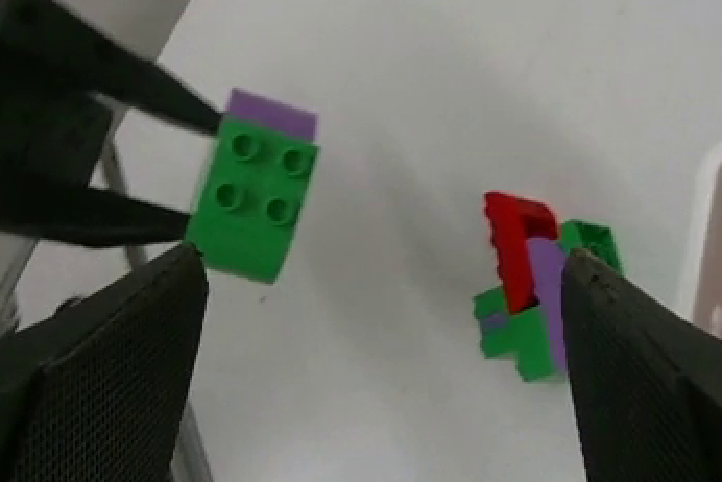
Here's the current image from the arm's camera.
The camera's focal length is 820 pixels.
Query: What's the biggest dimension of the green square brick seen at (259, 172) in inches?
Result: 1.8
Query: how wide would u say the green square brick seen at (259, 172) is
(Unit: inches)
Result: 1.2
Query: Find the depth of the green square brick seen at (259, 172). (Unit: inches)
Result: 10.1
